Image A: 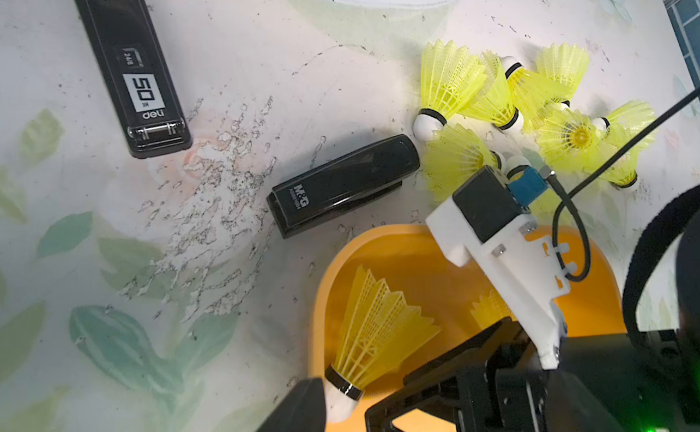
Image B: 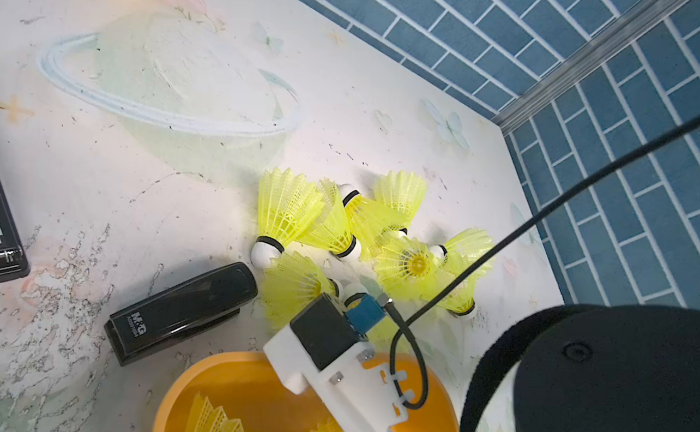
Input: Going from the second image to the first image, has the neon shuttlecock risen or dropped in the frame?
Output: Risen
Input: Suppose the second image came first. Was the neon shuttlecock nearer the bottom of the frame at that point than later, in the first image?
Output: Yes
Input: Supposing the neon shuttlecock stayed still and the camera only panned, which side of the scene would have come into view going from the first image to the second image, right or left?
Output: Right
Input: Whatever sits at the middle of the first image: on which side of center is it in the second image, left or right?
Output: Left
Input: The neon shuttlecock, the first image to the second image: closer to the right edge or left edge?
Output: Left edge
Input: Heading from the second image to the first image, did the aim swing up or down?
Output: Down
